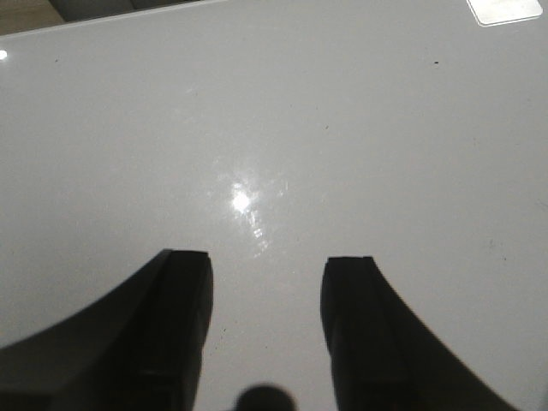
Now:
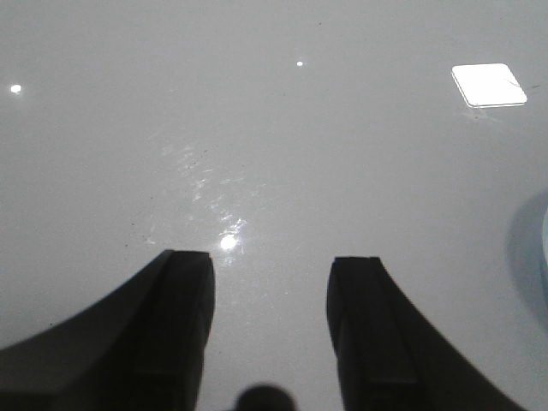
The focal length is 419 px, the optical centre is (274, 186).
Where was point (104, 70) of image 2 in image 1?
[101, 221]
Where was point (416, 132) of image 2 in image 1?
[439, 286]
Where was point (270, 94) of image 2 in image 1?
[279, 241]
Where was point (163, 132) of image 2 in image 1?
hidden
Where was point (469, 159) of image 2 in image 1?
[497, 322]
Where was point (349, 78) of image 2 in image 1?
[363, 208]
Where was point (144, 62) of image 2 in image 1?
[141, 203]
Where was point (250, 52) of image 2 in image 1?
[252, 177]
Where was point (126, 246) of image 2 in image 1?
out of view
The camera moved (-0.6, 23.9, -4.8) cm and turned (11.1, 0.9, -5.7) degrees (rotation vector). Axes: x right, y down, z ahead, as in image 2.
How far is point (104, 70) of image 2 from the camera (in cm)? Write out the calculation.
In image 1: (101, 221)
Lens distortion: small
Corrected for the turn = (101, 221) rotated by (-11.1, -0.9, 5.7) degrees = (81, 287)
Parallax in y = 287 - 70 = 217 px
Pixels from centre = 287 - 186 = 101 px
Depth = (focal length · move down - pixels from centre · move ahead) / parallax = (419 · 23.9 - 101 · (-4.8)) / 217 = (10014.1 - (-484.8)) / 217 = 10498.9 / 217 = 48.4 cm
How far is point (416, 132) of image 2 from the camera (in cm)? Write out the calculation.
In image 1: (439, 286)
Lens distortion: small
Corrected for the turn = (439, 286) rotated by (-11.1, -0.9, 5.7) degrees = (427, 393)
Parallax in y = 393 - 132 = 261 px
Pixels from centre = 393 - 186 = 207 px
Depth = (focal length · move down - pixels from centre · move ahead) / parallax = (419 · 23.9 - 207 · (-4.8)) / 261 = (10014.1 - (-993.6)) / 261 = 11007.7 / 261 = 42.2 cm
